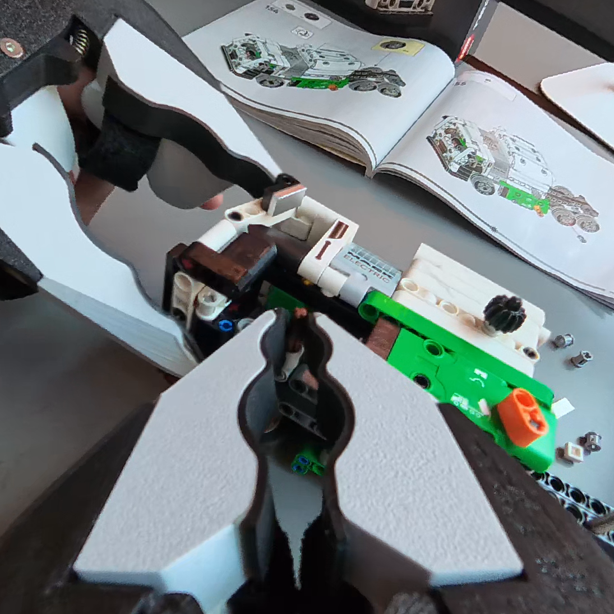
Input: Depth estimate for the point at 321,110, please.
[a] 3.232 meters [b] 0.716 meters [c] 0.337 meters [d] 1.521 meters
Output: c
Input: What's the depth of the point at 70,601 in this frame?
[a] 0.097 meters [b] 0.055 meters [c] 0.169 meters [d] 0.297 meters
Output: b
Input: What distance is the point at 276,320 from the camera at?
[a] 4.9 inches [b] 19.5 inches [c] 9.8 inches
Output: a
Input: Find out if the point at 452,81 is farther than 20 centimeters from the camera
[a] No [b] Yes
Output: b
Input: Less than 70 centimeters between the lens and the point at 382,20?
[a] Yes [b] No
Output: a
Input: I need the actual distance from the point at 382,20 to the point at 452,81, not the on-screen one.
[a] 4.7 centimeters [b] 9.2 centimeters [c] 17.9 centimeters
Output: b
